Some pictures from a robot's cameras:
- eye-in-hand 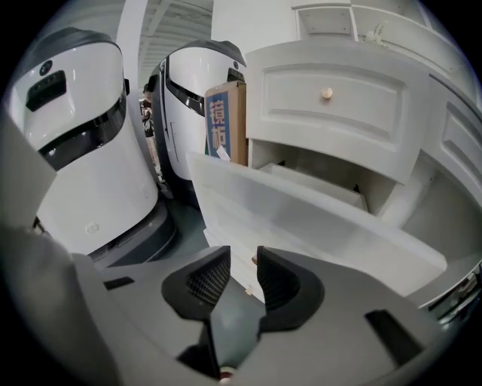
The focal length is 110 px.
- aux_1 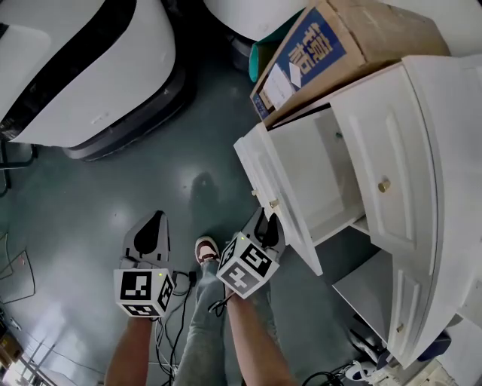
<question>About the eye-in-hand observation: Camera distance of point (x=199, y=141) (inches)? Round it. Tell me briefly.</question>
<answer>Somewhere near 21 inches.</answer>
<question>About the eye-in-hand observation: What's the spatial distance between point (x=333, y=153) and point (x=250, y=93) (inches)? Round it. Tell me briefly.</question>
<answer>approx 9 inches</answer>
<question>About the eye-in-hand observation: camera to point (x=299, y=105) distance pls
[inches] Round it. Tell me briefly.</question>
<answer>Close to 7 inches.</answer>
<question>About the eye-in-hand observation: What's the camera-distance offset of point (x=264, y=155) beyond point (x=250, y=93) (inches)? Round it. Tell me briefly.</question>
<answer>Something like 4 inches.</answer>
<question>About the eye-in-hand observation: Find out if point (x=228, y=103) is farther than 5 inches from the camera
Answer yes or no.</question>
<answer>Yes</answer>
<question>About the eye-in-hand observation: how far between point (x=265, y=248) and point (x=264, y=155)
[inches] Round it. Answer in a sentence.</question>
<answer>They're about 12 inches apart.</answer>
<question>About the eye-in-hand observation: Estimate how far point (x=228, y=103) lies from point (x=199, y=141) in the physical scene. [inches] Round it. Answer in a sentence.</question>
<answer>They're about 13 inches apart.</answer>
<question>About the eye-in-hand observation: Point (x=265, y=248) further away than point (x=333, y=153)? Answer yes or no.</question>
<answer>No</answer>
